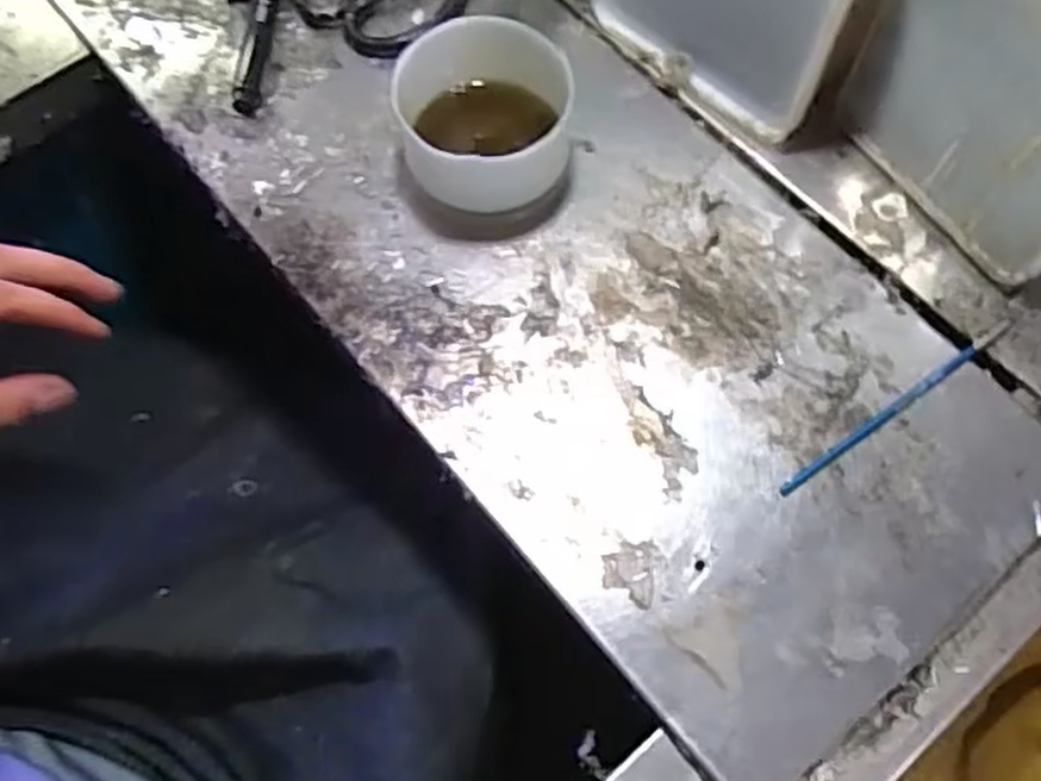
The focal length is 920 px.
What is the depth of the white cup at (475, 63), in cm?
48.8
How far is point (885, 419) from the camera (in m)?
0.450
